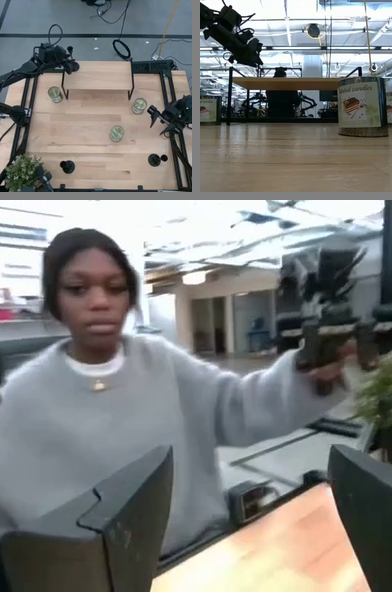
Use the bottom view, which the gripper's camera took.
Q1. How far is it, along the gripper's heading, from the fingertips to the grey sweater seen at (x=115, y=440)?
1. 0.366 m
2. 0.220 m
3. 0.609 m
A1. 1

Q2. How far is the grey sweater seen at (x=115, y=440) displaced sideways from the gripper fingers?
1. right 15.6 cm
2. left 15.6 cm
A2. 2

